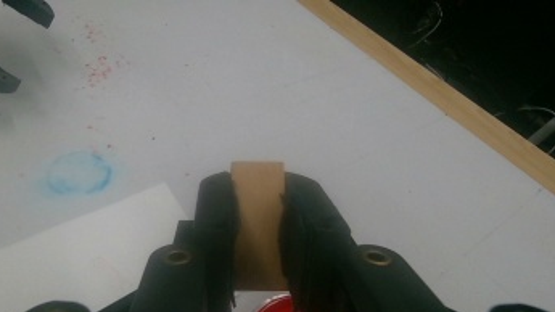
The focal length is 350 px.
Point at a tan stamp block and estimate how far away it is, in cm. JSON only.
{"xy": [256, 221], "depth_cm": 9.8}
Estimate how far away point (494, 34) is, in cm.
144.4
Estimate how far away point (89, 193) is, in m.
0.268
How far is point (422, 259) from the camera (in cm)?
27.6
